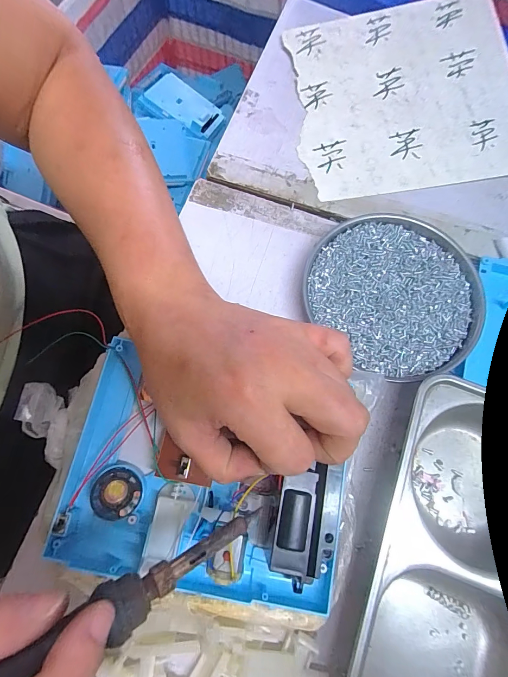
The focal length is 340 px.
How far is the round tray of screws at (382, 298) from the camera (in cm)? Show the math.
Edge pixels: (302, 298), (484, 298)
Physical size: about 14.5 cm
Size in pixels = 484 - 302 = 182 px
Depth = focal length * physical size / size in pixels = 340 * 14.5 / 182 = 27.1 cm
